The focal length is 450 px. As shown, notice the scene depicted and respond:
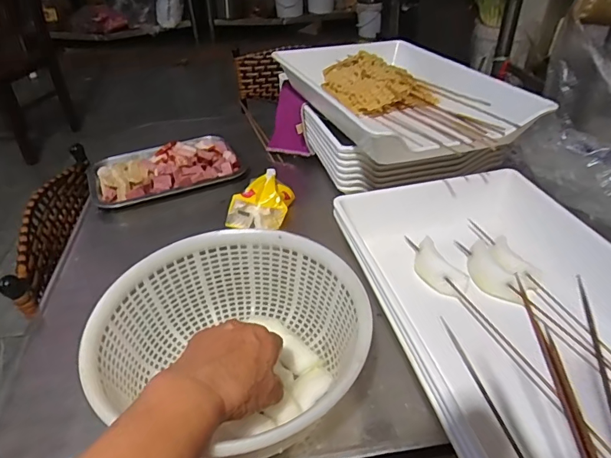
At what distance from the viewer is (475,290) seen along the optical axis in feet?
1.692

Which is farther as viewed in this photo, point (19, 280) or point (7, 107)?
point (7, 107)

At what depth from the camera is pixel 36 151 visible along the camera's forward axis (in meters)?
2.151

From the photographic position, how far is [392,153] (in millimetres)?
516

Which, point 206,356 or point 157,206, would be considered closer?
point 206,356

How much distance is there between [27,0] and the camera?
187.4 centimetres

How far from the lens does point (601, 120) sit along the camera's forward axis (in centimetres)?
72.5

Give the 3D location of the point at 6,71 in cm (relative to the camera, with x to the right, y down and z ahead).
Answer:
(-138.4, -73.1, 208.4)

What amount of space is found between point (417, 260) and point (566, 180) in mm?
201

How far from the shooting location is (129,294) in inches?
17.35

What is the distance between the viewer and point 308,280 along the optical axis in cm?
48.3

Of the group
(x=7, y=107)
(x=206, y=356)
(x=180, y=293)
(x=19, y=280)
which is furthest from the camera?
(x=7, y=107)

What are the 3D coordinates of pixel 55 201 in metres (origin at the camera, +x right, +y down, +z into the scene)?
(-0.399, -0.044, 0.719)

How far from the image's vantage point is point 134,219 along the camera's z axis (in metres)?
0.716

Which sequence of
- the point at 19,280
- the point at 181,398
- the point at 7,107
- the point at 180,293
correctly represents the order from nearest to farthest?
the point at 181,398 → the point at 180,293 → the point at 19,280 → the point at 7,107

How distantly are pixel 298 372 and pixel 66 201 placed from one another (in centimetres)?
52.4

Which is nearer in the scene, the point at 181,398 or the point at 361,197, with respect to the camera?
the point at 181,398

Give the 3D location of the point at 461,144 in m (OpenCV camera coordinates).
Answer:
(0.188, -0.101, 0.541)

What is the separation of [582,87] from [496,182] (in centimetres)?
29.5

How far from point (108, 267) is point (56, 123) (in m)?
2.039

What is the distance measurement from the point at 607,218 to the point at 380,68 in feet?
1.215

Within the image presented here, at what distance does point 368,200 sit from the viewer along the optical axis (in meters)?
0.574
